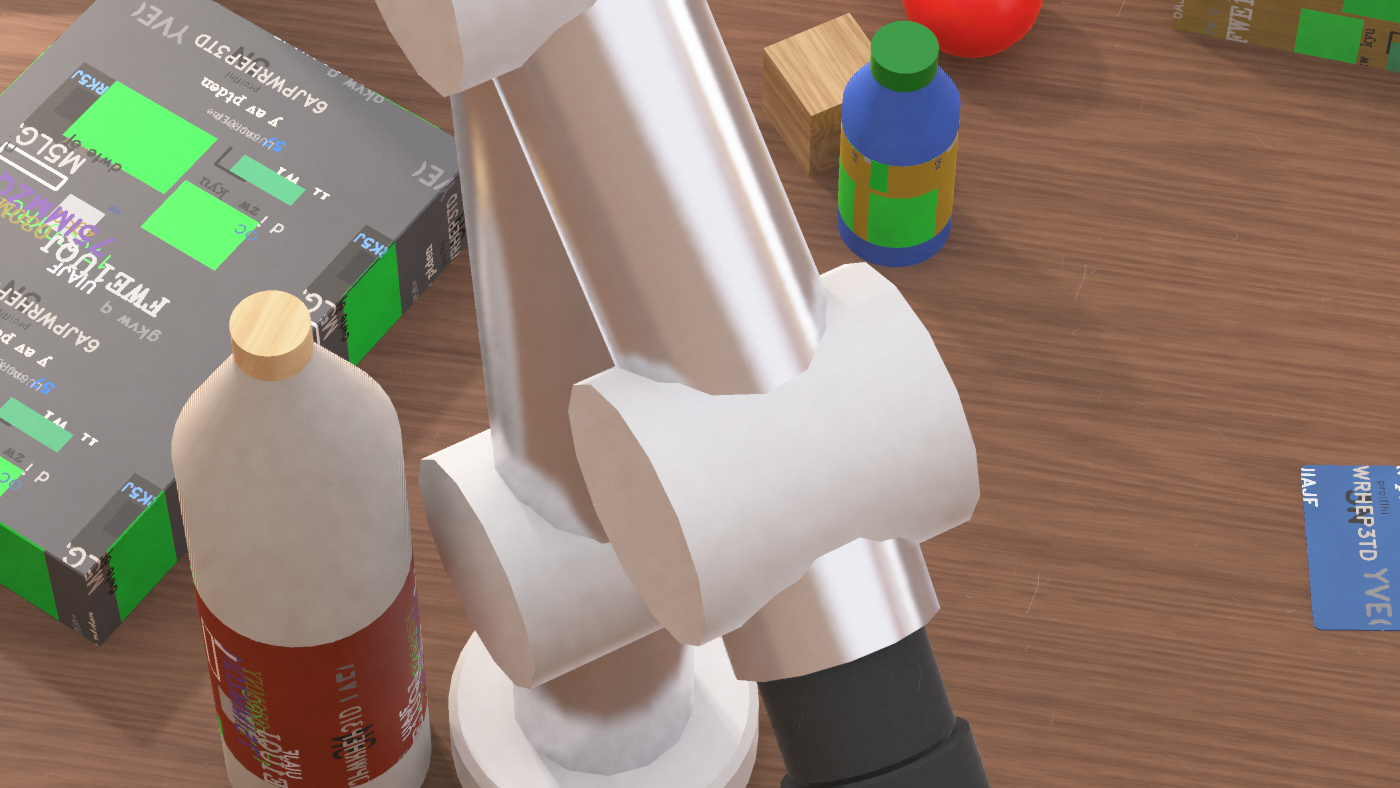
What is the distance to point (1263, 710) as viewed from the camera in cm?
187.8

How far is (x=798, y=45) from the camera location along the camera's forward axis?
79.92 inches

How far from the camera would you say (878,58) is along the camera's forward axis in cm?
192.1

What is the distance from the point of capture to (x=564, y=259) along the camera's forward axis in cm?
154.9

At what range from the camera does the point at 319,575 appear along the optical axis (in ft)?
5.50

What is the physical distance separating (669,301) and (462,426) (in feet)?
1.67

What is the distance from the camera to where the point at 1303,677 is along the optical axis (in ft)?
6.19

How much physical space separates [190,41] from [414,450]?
22.4cm

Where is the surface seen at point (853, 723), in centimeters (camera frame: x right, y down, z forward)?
(5.3, 11.3, 150.5)

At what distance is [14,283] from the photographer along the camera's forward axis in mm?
1937

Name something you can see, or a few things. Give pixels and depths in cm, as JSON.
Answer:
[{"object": "bottle", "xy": [898, 150], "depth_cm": 194.2}]

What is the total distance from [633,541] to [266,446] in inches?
7.10

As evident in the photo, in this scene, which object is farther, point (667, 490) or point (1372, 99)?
point (1372, 99)

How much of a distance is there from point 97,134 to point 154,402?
15.2 cm

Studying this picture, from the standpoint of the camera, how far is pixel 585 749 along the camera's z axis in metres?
1.80

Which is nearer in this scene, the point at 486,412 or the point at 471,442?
the point at 471,442

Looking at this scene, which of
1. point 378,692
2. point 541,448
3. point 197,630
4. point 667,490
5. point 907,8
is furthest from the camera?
point 907,8

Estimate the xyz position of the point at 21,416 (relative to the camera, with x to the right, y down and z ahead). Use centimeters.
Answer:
(-29.4, 1.0, 189.6)
